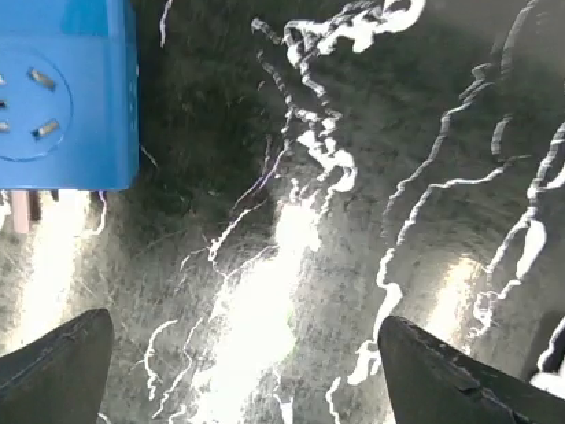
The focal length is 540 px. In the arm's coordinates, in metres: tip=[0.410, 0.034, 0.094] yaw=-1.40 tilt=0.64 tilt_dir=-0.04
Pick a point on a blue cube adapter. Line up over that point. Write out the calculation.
Blue cube adapter: pixel (21, 69)
Spot straight below the gripper: (218, 257)
Gap right in the image ≈ -0.060 m
Gap up in the image ≈ 0.069 m
Image right, in the arm's axes = (cos(yaw), sin(yaw)) = (cos(-1.40), sin(-1.40)) = (0.170, -0.985)
Image up, in the arm's axes = (-sin(yaw), cos(yaw)) = (0.985, 0.170)
Move = gap right × image right + gap up × image up = -0.060 × (0.170, -0.985) + 0.069 × (0.985, 0.170) = (0.058, 0.071) m
Goal = tip + move = (0.410, 0.034) + (0.058, 0.071) = (0.468, 0.105) m
Length of the move = √(0.058² + 0.071²) = 0.092 m
Lined up already (within 0.02 m)? 0.092 ≥ 0.02, so no
